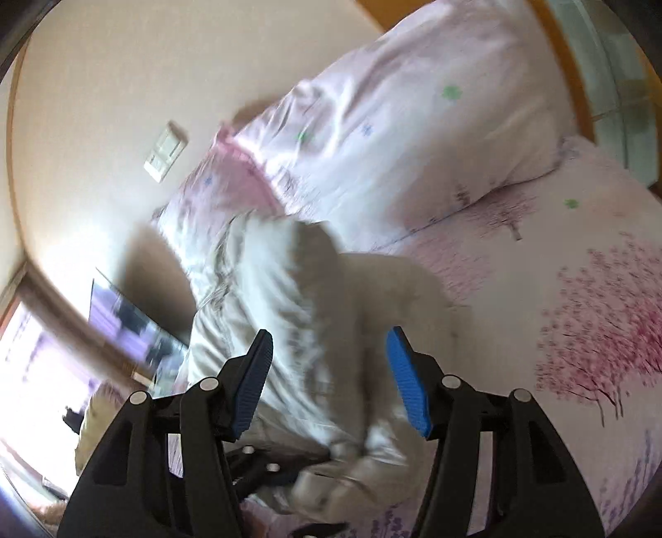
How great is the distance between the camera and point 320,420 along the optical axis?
13.5 cm

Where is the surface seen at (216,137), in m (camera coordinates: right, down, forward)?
(-0.234, -0.275, 0.434)

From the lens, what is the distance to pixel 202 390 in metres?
0.067

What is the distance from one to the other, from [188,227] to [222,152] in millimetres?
225

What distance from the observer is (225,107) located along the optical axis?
0.445 metres

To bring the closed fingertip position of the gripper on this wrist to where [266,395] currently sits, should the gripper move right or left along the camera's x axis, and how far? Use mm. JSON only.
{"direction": "left", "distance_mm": 46}

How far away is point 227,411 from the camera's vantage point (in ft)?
0.215

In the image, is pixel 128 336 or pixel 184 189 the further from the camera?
pixel 128 336

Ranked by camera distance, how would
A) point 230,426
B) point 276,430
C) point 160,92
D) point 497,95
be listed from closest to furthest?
point 230,426
point 276,430
point 497,95
point 160,92

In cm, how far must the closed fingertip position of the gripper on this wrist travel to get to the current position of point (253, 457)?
12.0

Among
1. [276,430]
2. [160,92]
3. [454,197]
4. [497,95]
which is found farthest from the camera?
[160,92]

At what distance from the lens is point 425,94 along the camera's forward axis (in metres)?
0.248

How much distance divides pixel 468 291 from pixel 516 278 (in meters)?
0.064

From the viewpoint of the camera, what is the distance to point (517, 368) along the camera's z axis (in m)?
0.178

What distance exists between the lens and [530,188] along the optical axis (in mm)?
290

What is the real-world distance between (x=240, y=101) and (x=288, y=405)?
561 millimetres

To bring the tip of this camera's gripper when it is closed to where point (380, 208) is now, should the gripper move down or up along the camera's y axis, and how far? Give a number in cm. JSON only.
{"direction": "up", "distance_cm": 13.3}

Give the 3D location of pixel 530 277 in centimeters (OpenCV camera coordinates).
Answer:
(22.7, 0.7, 22.3)

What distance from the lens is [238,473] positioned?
0.137 m

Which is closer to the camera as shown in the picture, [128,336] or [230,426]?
[230,426]

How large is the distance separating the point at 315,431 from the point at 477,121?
1.222ft

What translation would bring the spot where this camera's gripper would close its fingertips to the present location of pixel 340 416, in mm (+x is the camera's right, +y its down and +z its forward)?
(5, 50, 5)

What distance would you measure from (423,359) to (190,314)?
1238mm

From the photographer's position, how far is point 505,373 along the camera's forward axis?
0.606ft

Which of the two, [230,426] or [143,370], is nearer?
[230,426]

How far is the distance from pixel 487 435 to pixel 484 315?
0.431 feet

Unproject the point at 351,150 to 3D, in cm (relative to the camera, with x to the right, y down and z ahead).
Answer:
(3.2, -17.8, 34.3)
